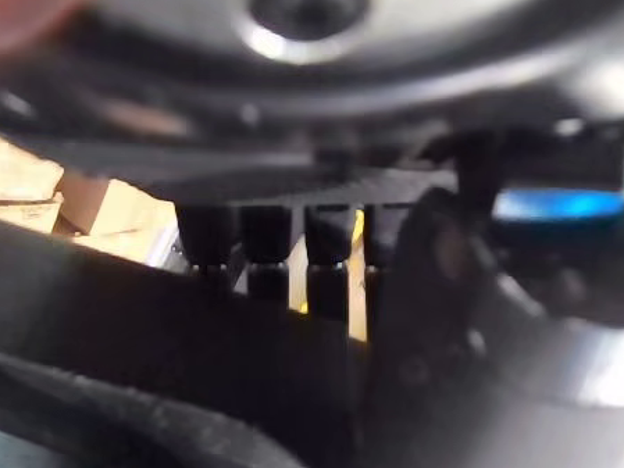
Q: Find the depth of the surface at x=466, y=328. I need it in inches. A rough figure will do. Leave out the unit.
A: 2
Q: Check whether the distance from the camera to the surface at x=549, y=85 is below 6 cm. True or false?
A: true
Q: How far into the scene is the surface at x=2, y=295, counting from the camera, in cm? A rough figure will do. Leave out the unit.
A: 8
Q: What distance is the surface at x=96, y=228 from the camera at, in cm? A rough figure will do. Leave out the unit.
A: 50
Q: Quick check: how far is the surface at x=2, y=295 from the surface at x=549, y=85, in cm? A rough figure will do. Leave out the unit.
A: 10
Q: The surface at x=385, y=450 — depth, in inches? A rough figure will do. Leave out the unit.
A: 2
